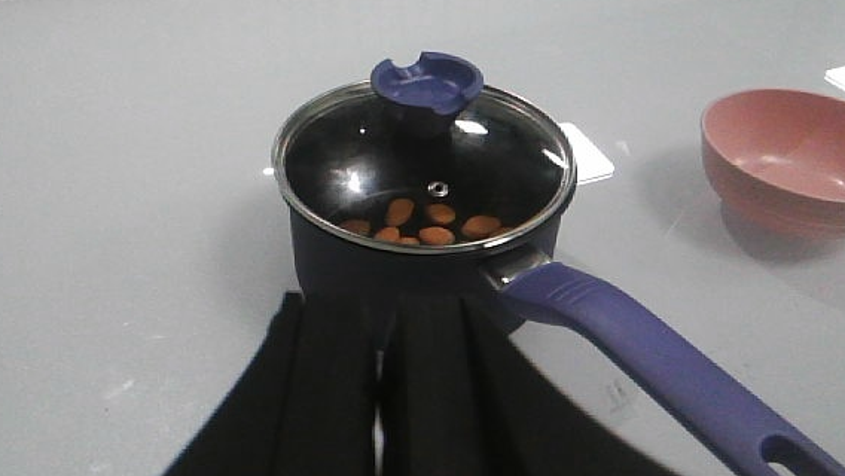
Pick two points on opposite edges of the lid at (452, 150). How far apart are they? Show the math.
Physical size ≈ 16.5 cm
Edges: (281, 188), (559, 127)
Apparent size = √((559 − 281)² + (188 − 127)²) = 285 px
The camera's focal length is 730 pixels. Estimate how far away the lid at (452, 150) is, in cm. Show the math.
Distance = focal length × physical size / apparent size = 730 × 16.5 / 285 = 42.3 cm
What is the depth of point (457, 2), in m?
0.791
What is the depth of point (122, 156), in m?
0.561
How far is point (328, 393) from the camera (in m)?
0.089
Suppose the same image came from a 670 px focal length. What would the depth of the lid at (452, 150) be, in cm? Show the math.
Distance = focal length × physical size / apparent size = 670 × 16.5 / 285 = 38.8 cm
